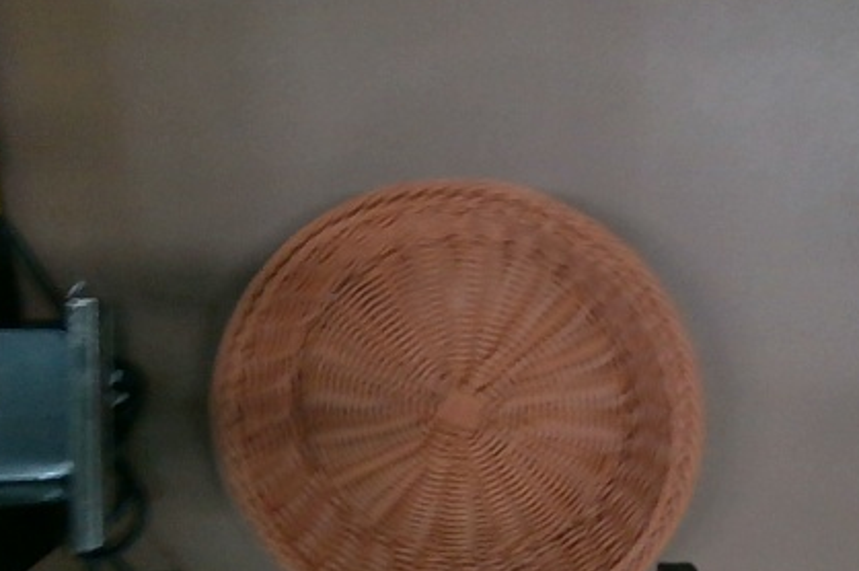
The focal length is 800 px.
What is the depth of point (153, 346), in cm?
52.9
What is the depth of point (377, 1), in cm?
48.2
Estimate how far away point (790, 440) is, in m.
0.526
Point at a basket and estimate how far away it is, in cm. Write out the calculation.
Pixel: (457, 391)
Endpoints: (212, 413), (701, 413)
Size in pixels = 701 - 212 = 489 px
True size: about 29.2 cm
Distance = focal length * true size / size in pixels = 800 * 29.2 / 489 = 47.8 cm
